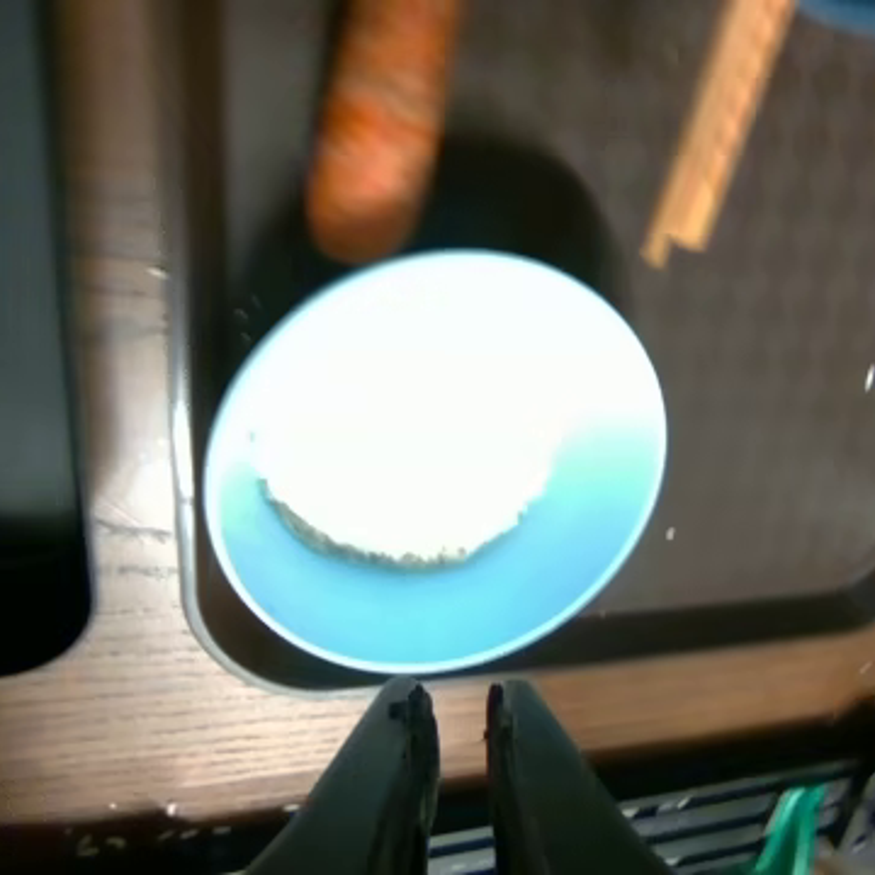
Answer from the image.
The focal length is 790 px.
Query: Would you say the white-and-light-blue bowl near (392, 621) or the brown tray is farther from the camera?
Result: Between the white-and-light-blue bowl near (392, 621) and the brown tray, the more distant from the lens is the brown tray.
Query: Does the white-and-light-blue bowl near (392, 621) measure wider than 5.1 centimeters across? Reply YES or NO.
Result: YES
Query: Checking: how far is the orange carrot near (382, 113) from the white-and-light-blue bowl near (392, 621)?
Result: The 3D distance between the orange carrot near (382, 113) and the white-and-light-blue bowl near (392, 621) comes to 13.9 centimeters.
